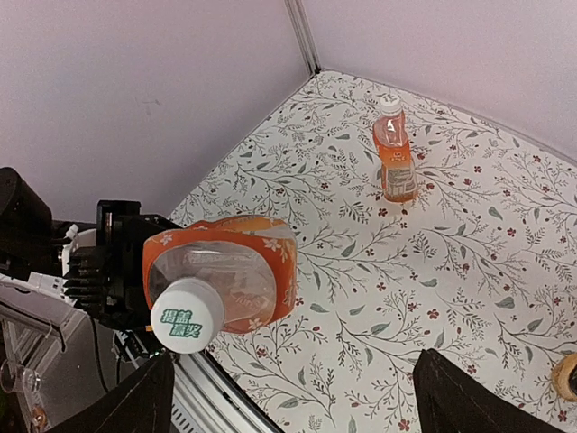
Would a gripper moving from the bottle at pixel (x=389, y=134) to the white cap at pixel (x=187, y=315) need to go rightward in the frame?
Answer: No.
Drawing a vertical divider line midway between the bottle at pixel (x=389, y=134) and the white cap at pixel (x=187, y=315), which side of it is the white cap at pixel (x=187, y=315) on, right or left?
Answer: Left.
